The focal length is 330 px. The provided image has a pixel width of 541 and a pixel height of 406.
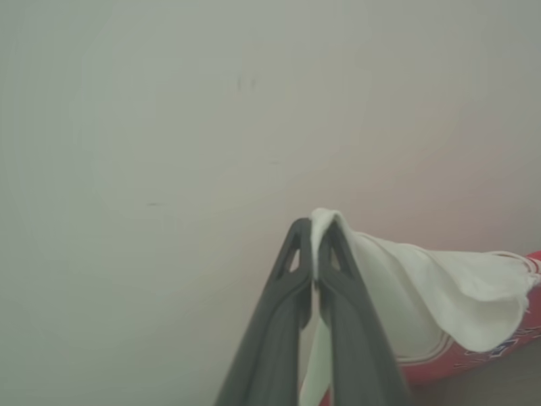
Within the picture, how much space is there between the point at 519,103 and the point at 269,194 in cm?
28.9

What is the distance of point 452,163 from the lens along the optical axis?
0.339 metres

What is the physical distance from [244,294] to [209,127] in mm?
183

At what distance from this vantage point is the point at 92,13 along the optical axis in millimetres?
280

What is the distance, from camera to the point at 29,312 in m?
0.374

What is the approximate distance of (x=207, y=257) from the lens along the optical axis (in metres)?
0.361

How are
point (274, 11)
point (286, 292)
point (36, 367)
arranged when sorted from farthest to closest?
point (36, 367), point (274, 11), point (286, 292)

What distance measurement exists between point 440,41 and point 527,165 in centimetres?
18.5

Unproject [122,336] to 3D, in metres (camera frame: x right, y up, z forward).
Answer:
(-0.160, -0.147, 0.391)

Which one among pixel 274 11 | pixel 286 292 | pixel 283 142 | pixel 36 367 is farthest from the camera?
pixel 36 367

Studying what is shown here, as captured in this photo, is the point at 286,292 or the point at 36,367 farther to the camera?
the point at 36,367

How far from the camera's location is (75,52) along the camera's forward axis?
0.289 m

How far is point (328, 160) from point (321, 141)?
2.0cm

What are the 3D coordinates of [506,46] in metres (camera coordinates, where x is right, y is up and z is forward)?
(0.239, 0.161, 0.300)

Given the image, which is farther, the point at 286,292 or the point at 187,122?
the point at 187,122

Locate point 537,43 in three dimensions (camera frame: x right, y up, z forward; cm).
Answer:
(27.8, 16.9, 30.0)

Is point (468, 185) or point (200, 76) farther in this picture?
point (468, 185)

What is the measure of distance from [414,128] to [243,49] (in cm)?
18.2

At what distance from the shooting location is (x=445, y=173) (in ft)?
1.124

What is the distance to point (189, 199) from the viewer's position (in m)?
0.338

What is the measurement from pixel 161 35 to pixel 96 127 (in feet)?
0.317

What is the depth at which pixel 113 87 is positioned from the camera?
0.300m

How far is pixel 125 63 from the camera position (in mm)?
294
